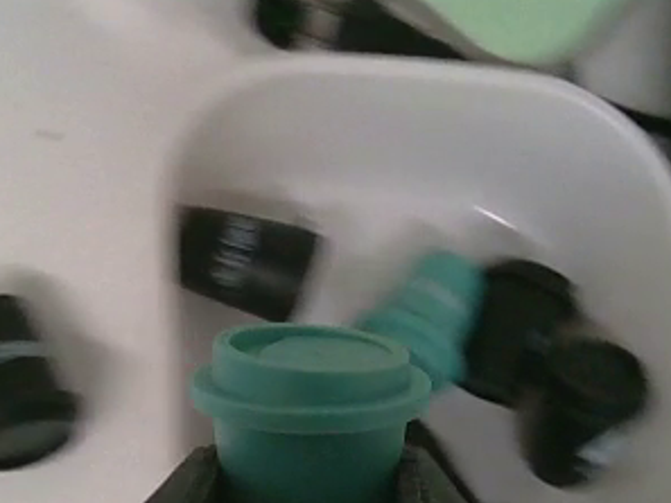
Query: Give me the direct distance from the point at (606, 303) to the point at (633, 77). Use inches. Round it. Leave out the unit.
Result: 5
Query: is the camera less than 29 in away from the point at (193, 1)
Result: yep
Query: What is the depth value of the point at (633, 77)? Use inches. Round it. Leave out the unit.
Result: 15
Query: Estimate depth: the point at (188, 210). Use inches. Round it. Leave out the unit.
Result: 11
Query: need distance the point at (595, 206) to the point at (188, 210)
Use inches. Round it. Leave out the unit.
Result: 5
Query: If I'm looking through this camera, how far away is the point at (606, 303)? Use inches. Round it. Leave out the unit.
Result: 12
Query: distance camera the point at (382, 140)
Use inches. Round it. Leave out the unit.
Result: 11
